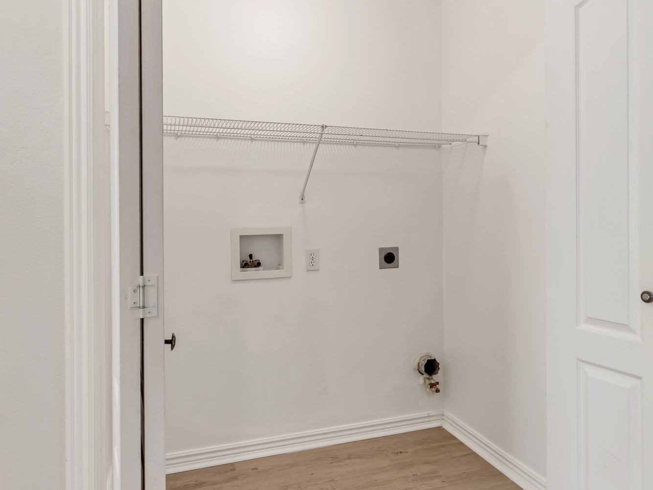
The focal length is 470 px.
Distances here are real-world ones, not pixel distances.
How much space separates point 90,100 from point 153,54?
0.82 ft

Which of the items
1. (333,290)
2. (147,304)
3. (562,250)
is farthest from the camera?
(333,290)

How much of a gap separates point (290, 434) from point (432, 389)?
830mm

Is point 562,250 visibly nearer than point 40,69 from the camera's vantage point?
No

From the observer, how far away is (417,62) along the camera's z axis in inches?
107

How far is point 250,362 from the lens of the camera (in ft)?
8.15

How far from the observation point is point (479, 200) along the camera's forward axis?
96.7 inches

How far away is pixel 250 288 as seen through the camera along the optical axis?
248 cm

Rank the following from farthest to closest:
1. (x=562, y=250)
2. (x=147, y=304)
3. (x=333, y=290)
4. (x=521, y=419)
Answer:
(x=333, y=290), (x=521, y=419), (x=562, y=250), (x=147, y=304)

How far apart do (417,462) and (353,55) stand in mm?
2167

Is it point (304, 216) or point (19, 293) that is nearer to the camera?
point (19, 293)

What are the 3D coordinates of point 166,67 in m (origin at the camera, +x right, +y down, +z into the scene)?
(-0.77, -0.86, 2.30)

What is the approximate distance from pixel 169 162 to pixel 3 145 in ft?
4.07

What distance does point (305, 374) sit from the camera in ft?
8.46

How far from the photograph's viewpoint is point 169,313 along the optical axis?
234 centimetres

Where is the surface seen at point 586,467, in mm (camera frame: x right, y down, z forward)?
(852, 725, 1542)

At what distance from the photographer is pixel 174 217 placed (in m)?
2.34

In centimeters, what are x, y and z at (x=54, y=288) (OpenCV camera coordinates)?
(-62, 10, 112)

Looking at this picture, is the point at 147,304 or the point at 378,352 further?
the point at 378,352

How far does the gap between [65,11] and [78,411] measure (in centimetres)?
92

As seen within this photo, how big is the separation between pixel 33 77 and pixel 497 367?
2.21 m

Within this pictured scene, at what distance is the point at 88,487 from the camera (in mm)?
1126

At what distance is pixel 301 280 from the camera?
8.38 ft
